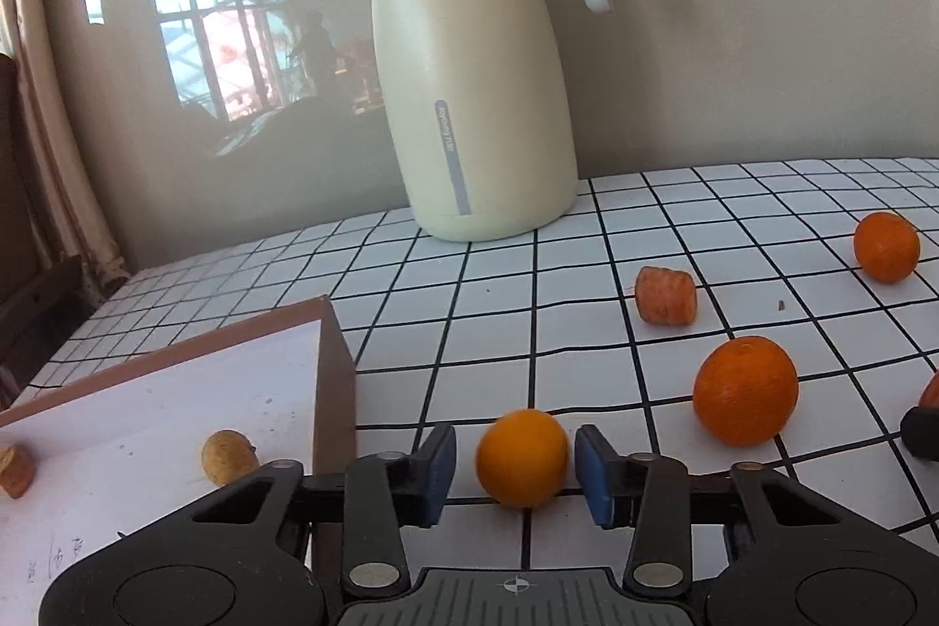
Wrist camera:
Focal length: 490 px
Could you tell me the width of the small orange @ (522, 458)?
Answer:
3.2 centimetres
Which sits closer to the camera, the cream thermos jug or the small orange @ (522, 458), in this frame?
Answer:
The small orange
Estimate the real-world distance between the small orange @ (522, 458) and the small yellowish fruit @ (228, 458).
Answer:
12.6 centimetres
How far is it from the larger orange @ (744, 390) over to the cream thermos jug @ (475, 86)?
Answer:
24.3 centimetres
